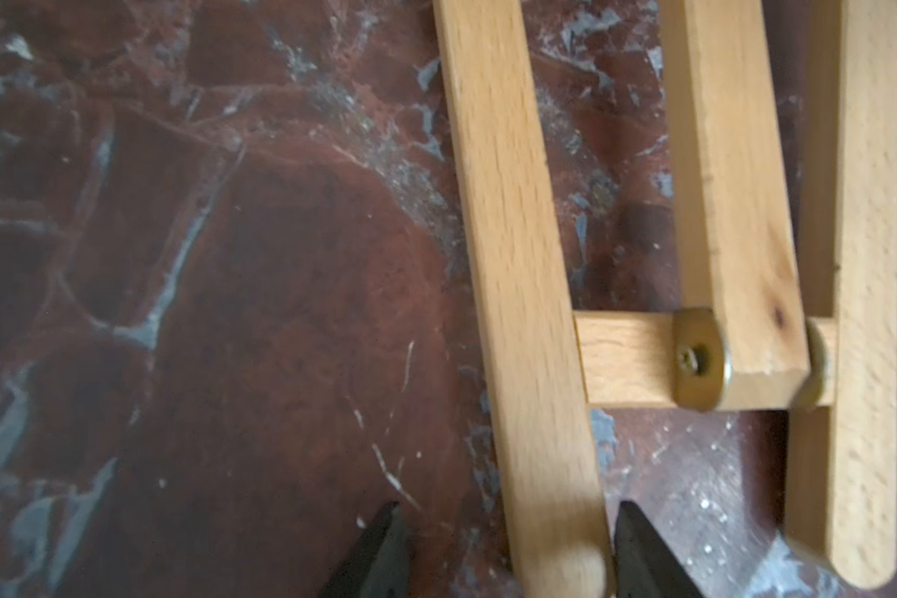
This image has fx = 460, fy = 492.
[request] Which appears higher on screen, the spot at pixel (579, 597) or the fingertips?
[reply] In the photo, the fingertips appear higher than the spot at pixel (579, 597).
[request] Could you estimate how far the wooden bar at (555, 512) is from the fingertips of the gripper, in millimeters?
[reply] 12 millimeters from the fingertips.
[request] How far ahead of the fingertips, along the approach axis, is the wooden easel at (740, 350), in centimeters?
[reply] About 1.0 centimeters.
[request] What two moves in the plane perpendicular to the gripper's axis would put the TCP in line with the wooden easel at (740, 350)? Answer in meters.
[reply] You'd move 0.045 meters to the right and 0.034 meters up.
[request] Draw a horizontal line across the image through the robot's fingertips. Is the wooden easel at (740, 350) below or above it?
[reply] In the image, the wooden easel at (740, 350) is above the robot's fingertips.
